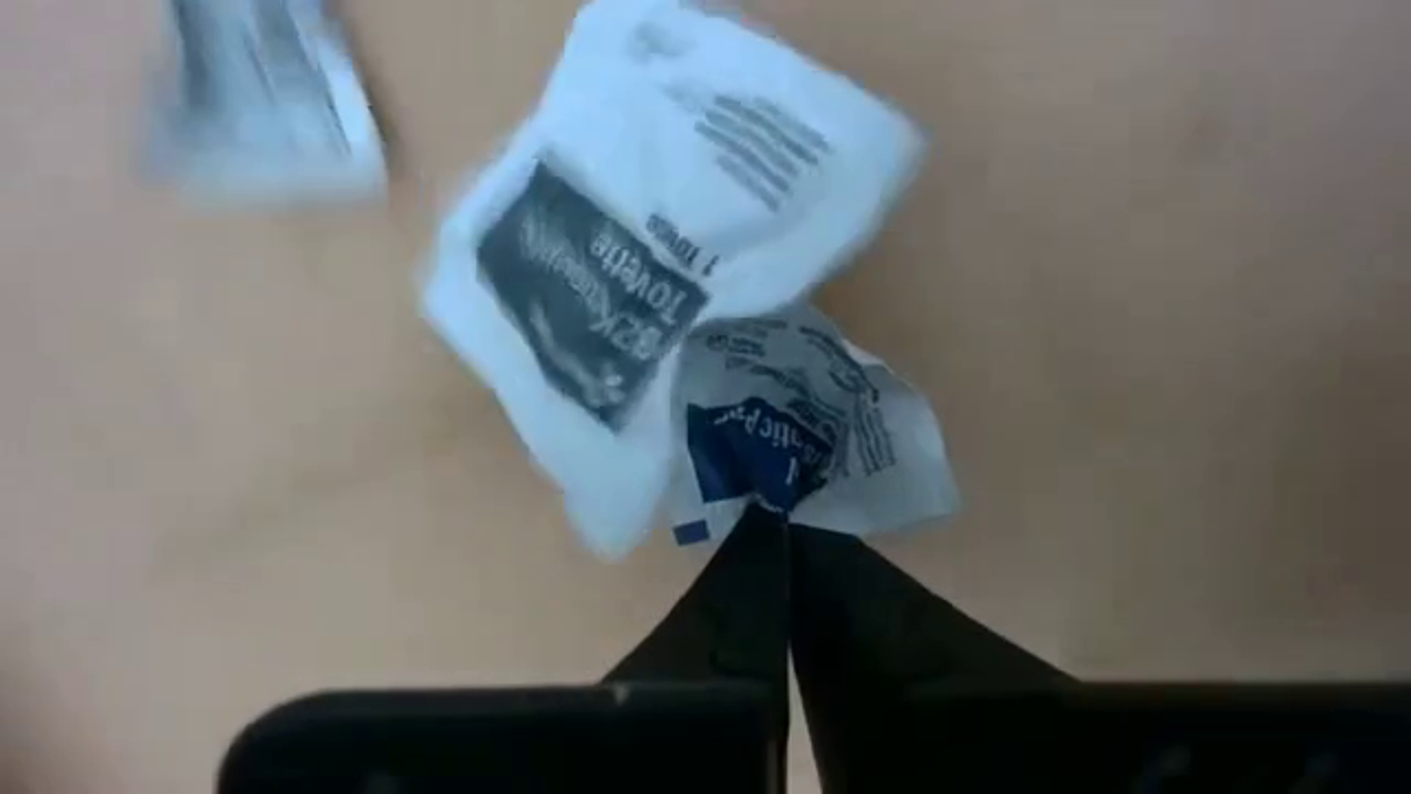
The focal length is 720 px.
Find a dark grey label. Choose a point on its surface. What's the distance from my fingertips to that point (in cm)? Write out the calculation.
Where the fingertips would meet: pixel (777, 529), depth ≈ 11.0 cm
Dark grey label: pixel (600, 305), depth ≈ 8.9 cm
Ahead = object depth - fingertip depth = 8.9 - 11.0 = -2.1 cm
Right of the fingertips ≈ -2.4 cm
Down from the fingertips ≈ -3.1 cm
Total distance = √(ahead² + right² + down²) = √((-2.1)² + (-2.4)² + (-3.1)²) = 4.4 cm
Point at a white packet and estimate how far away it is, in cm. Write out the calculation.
Location: (702, 173)
Edge pixels: (518, 430), (780, 45)
Apparent size = √((780 - 518)² + (430 - 45)²) = 466 px
Real size ≈ 5.8 cm
Depth = focal length × real size / apparent size = 720 × 5.8 / 466 = 9.0 cm
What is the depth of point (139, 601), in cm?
12.0
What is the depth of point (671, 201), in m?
0.08
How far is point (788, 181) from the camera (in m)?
0.08
